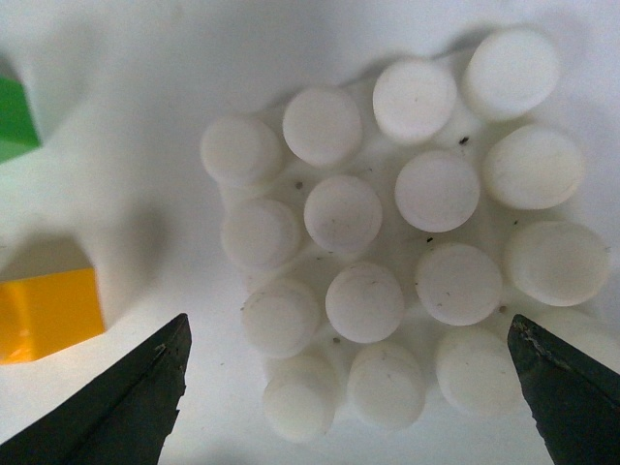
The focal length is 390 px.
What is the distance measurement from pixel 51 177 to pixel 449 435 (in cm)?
20.9

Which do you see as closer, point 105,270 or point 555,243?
point 555,243

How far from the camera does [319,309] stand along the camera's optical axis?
0.144 metres

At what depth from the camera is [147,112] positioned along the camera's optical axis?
0.555 feet

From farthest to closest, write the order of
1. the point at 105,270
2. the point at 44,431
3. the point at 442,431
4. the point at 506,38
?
the point at 105,270
the point at 442,431
the point at 506,38
the point at 44,431

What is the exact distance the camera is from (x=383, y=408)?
0.437 ft

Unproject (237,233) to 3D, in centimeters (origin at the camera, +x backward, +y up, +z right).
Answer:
(-14.1, 0.1, -2.6)

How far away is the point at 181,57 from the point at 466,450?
20.1cm

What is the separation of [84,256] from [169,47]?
0.102 metres

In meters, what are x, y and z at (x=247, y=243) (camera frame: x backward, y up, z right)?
(-0.140, -0.002, -0.023)

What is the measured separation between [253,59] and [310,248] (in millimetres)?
82

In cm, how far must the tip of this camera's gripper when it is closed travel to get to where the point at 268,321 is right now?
4.6

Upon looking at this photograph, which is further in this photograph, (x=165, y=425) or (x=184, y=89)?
(x=184, y=89)

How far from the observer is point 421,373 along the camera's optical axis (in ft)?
0.462

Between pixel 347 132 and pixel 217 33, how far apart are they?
0.251 feet

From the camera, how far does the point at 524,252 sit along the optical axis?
125 mm

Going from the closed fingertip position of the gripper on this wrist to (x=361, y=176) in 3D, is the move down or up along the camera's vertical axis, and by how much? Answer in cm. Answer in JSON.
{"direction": "up", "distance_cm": 4.5}

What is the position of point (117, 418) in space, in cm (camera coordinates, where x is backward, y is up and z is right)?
(-6.7, -3.2, -3.4)

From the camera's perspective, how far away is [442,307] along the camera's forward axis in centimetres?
12.8

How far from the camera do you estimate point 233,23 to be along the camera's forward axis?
0.524ft

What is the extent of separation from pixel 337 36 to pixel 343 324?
112mm

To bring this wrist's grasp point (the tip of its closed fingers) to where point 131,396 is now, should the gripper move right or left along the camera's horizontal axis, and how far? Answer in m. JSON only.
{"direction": "left", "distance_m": 0.041}

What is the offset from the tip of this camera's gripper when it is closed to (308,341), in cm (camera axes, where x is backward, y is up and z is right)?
(-4.0, -1.5, -0.9)

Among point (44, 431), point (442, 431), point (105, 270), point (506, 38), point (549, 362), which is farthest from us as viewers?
point (105, 270)

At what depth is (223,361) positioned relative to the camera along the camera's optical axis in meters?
0.168

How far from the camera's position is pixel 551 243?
4.86 inches

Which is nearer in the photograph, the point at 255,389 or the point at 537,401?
the point at 537,401
